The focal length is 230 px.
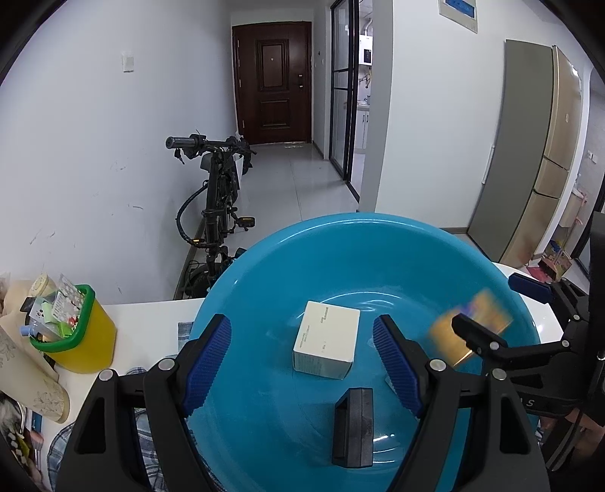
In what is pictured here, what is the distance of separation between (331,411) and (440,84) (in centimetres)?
154.9

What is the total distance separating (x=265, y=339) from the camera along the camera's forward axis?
238mm

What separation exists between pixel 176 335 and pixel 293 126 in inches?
148.92

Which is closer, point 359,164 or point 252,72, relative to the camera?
point 359,164

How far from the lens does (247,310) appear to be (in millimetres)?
221

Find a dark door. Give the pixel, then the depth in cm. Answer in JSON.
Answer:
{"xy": [272, 83], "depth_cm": 281.4}

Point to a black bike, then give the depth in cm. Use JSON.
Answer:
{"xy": [216, 211], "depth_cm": 81.8}

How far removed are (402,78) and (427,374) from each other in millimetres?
1387

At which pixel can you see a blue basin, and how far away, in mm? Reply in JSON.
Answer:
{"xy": [242, 272], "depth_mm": 221}

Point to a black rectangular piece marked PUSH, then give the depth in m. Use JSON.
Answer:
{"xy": [354, 428], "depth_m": 0.134}

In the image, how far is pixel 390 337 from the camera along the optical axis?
0.297 feet

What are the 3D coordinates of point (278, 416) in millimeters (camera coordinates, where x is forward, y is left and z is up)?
(188, 24, -158)

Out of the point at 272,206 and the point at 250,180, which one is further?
the point at 250,180

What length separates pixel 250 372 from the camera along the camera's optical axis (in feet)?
0.658

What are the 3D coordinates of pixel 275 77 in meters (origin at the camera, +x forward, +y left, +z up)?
(2.754, 0.400, 2.697)

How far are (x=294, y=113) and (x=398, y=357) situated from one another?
387.2 centimetres

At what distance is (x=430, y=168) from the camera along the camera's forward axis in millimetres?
1275

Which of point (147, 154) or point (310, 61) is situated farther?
point (310, 61)

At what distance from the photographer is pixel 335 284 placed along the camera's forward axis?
11.70 inches

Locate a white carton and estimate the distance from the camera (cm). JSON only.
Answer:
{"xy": [327, 341], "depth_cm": 20.2}

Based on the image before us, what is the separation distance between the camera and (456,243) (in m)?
0.247

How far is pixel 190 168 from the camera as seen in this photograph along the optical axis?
4.725ft
